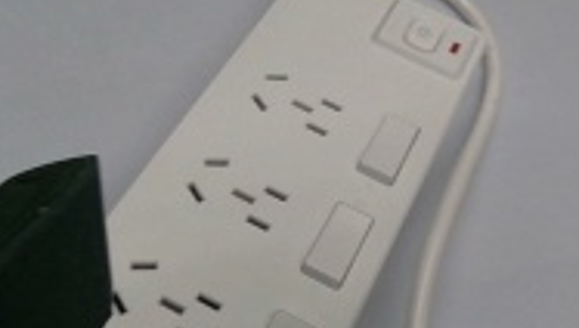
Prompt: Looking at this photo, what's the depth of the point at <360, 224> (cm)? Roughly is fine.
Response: Around 23 cm.

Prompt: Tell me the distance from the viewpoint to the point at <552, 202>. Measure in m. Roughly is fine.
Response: Close to 0.27 m.

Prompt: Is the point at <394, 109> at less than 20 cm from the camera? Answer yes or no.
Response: no

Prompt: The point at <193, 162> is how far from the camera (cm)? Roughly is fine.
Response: Close to 23 cm.

